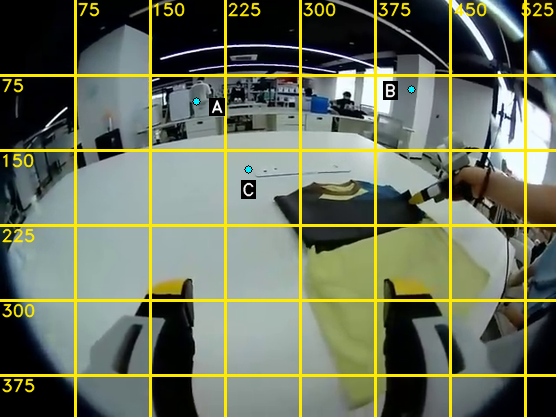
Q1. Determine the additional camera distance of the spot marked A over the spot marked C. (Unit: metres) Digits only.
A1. 1.298

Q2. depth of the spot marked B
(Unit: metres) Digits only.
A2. 2.743

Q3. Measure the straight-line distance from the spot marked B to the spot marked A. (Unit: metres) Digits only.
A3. 4.201

